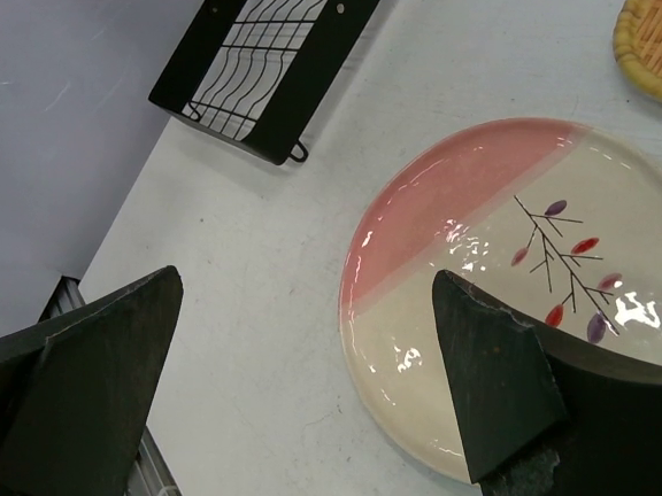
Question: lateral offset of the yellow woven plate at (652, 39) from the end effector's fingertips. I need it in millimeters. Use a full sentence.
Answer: To line the gripper up with the yellow woven plate at (652, 39), it needs to move 190 mm right.

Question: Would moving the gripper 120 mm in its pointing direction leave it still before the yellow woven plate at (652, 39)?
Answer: Yes.

